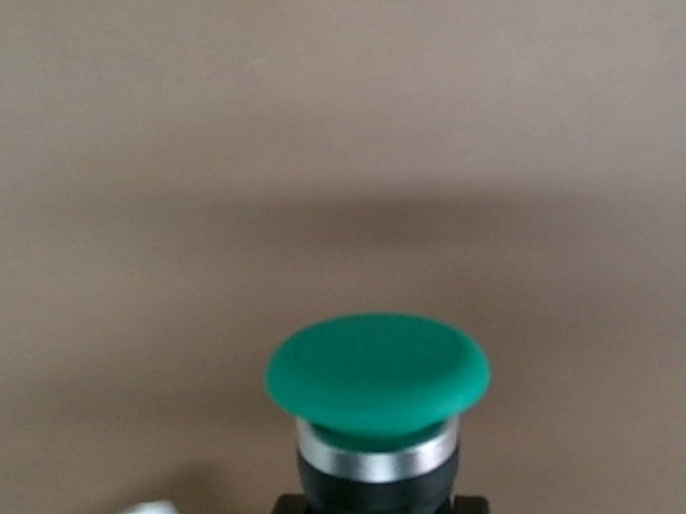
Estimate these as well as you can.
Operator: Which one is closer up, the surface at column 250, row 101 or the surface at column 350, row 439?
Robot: surface at column 350, row 439
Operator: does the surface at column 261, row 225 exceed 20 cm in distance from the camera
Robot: Yep
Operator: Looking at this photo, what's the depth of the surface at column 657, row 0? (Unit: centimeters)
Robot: 32.9
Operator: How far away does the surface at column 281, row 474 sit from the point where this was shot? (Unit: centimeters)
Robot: 41.0
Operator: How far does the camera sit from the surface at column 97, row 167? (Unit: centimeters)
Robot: 39.9
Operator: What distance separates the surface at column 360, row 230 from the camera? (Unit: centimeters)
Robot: 37.7
